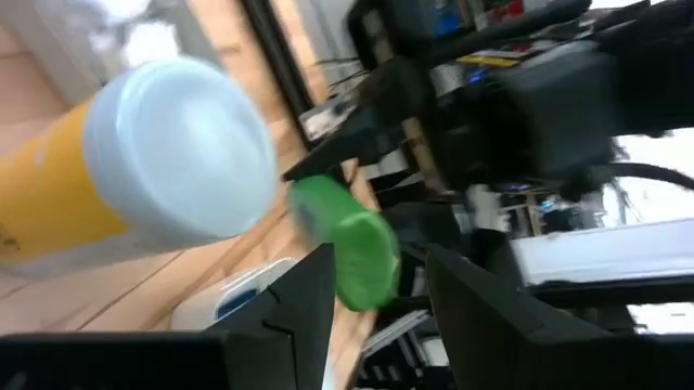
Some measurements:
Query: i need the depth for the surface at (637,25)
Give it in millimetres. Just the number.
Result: 165
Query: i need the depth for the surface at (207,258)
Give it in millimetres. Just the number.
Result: 422
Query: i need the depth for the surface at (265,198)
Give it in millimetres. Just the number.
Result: 224
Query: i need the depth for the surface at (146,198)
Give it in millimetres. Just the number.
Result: 160
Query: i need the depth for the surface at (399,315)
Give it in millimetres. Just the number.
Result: 742
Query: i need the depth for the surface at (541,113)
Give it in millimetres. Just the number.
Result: 153
